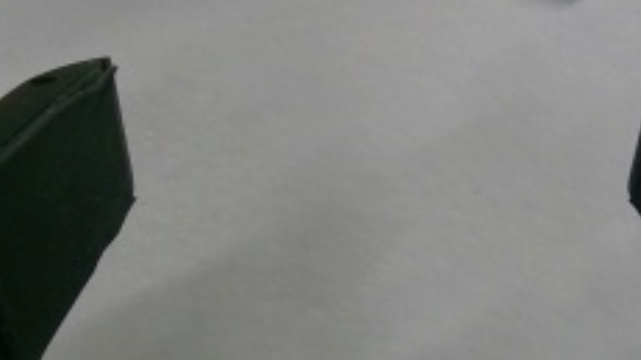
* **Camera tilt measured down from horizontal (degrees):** 70 deg
